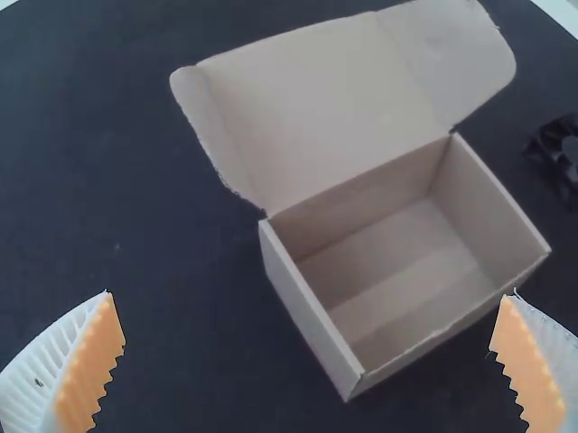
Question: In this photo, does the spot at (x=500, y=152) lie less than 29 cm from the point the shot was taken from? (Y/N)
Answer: N.

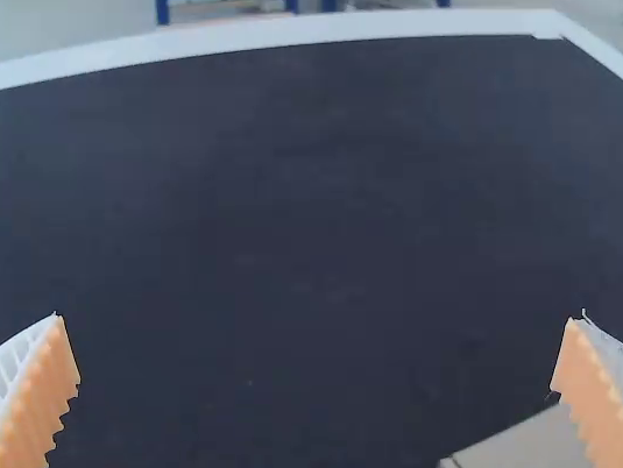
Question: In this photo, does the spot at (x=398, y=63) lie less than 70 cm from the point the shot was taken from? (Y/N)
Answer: N.

